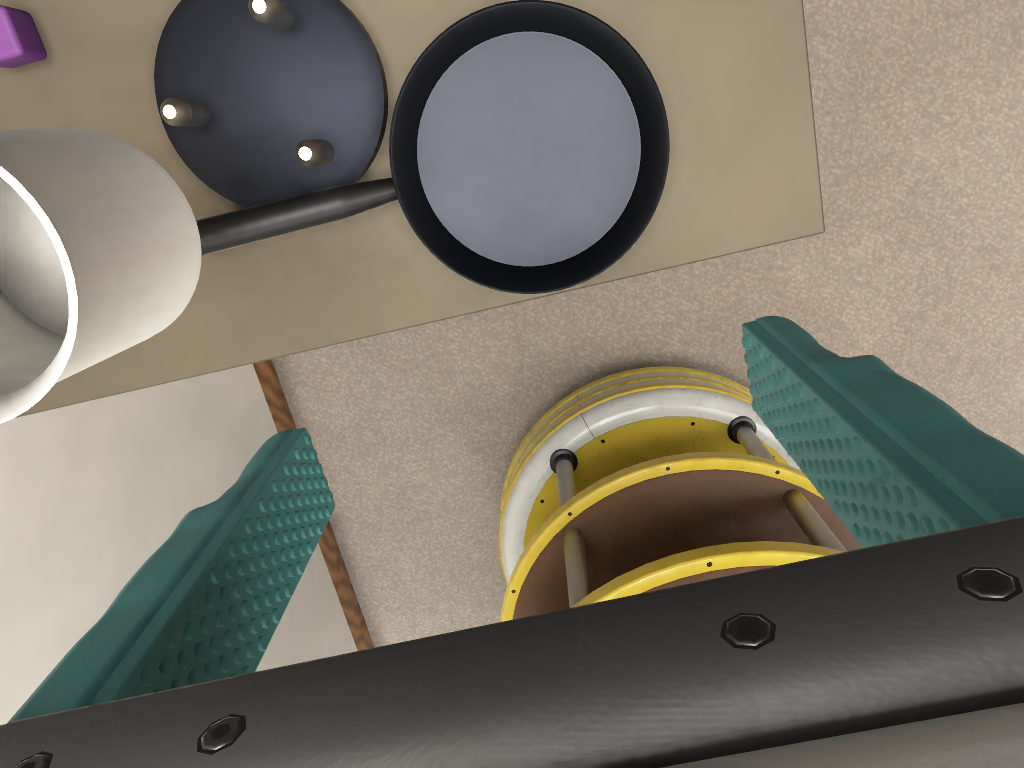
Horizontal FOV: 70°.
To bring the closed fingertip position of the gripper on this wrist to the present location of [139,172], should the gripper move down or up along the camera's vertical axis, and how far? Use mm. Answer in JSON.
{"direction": "up", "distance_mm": 98}

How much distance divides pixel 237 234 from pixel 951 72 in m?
1.251

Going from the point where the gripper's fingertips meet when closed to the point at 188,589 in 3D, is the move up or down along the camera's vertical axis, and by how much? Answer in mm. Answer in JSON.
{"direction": "down", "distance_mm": 26}

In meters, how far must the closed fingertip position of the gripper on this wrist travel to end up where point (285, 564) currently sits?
0.067

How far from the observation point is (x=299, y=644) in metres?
1.246

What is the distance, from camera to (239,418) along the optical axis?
1.208 meters

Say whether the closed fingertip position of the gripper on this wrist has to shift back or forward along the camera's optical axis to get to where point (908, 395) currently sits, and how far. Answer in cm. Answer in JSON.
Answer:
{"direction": "back", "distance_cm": 6.6}

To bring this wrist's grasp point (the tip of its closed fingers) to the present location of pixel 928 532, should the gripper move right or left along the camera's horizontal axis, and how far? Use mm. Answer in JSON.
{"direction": "right", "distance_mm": 50}

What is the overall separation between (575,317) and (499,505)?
1.373 feet

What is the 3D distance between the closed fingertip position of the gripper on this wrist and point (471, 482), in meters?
1.302

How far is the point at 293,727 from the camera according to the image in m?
0.068

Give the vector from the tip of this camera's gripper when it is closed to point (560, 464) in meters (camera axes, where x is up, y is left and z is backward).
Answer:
(-0.123, -0.075, -1.012)

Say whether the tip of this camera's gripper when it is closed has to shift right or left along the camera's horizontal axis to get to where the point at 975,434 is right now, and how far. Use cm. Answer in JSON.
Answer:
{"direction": "right", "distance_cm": 6.2}

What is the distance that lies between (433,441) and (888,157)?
3.175 ft

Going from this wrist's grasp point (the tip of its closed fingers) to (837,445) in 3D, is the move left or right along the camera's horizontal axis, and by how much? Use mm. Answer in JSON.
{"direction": "right", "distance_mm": 51}

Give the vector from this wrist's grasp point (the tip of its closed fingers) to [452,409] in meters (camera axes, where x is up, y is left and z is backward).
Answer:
(-0.041, 0.120, -1.235)

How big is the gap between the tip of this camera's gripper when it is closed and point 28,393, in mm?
178

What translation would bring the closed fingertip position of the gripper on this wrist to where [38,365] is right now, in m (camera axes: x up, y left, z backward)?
(0.017, 0.202, -0.119)

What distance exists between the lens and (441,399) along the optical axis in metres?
1.414

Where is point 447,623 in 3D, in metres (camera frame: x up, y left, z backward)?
(-0.519, 0.140, -1.582)
